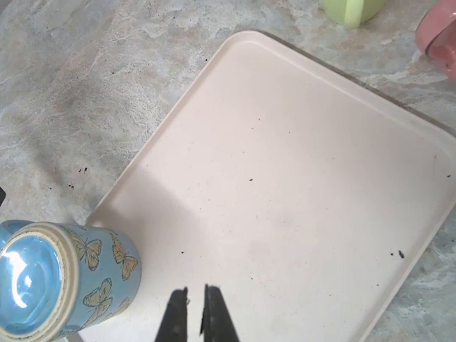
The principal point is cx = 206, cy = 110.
### vector from the fingertips to the teal mug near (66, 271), camera axes (x right, y down, z forward), in m?
(-0.093, 0.043, 0.126)

